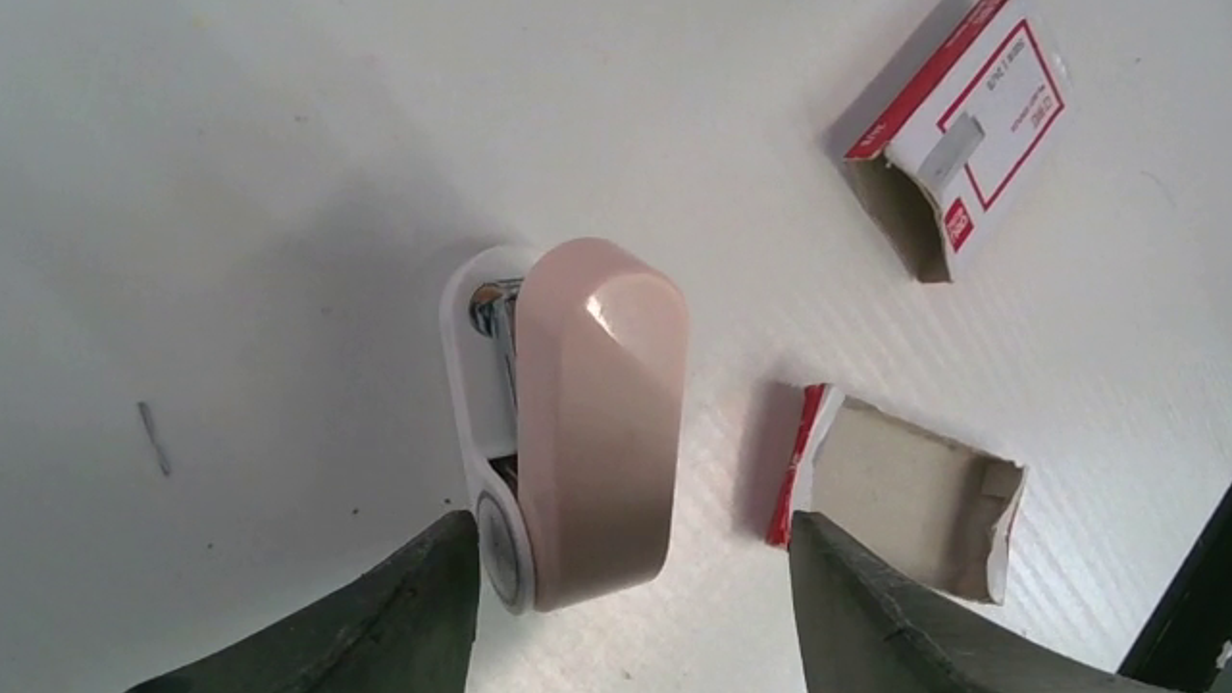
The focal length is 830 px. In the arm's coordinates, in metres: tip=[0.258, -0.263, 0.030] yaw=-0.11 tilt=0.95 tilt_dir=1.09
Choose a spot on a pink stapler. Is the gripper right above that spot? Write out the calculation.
Pink stapler: pixel (563, 322)
Spot straight below the gripper: (634, 530)
Gap right in the picture: about -0.025 m
Gap up in the picture: about 0.033 m
Picture right, in the arm's axes = (cos(yaw), sin(yaw)) = (cos(-0.11), sin(-0.11)) = (0.994, -0.110)
Picture up, in the arm's axes = (-sin(yaw), cos(yaw)) = (0.110, 0.994)
Move = gap right * picture right + gap up * picture up = -0.025 * (0.994, -0.110) + 0.033 * (0.110, 0.994) = (-0.021, 0.036) m
New position = tip + move = (0.258, -0.263) + (-0.021, 0.036) = (0.237, -0.227) m
Distance to move = sqrt((-0.021)^2 + 0.036^2) = 0.042 m
Lined up (within 0.02 m)? 0.042 >= 0.02, so no
